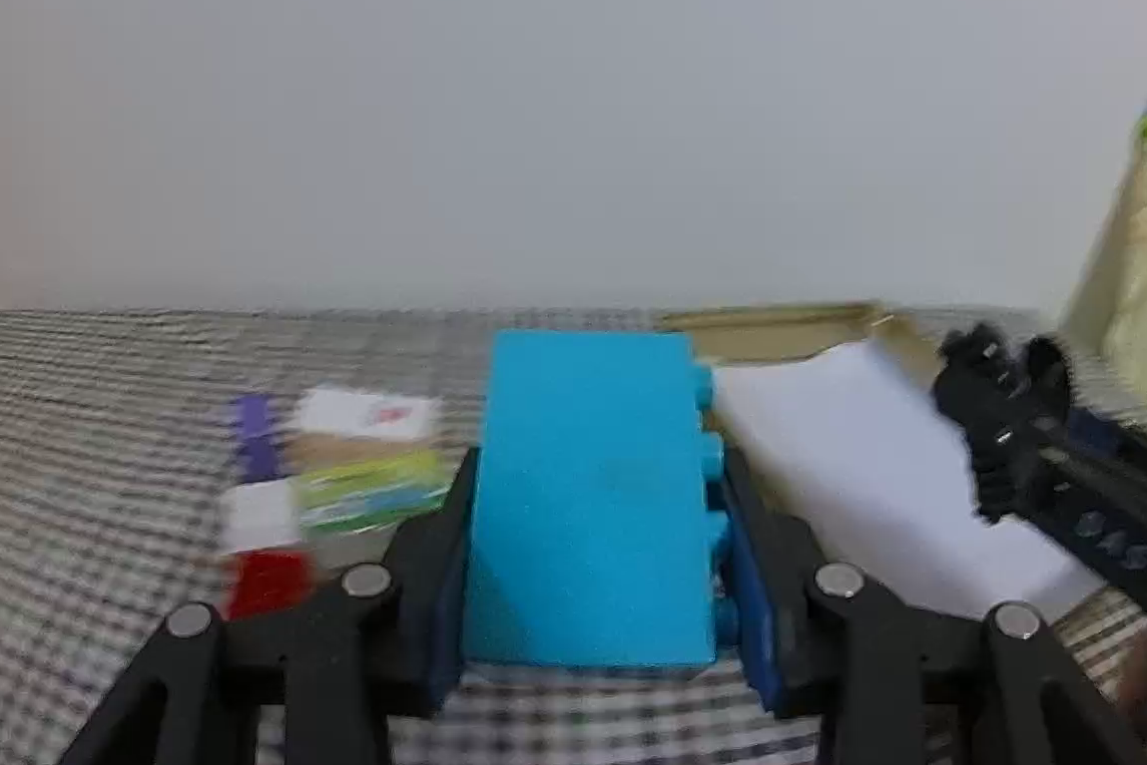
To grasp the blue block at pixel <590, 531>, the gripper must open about 1.5 inches.
